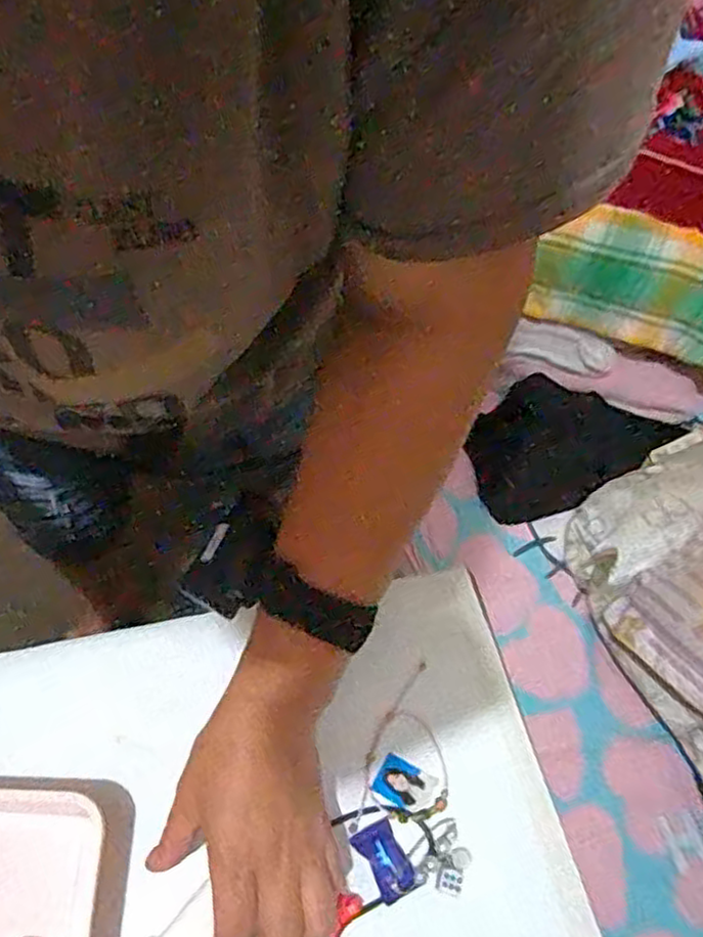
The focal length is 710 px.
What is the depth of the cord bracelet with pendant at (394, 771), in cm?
45.8
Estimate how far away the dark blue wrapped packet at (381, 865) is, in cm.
42.3
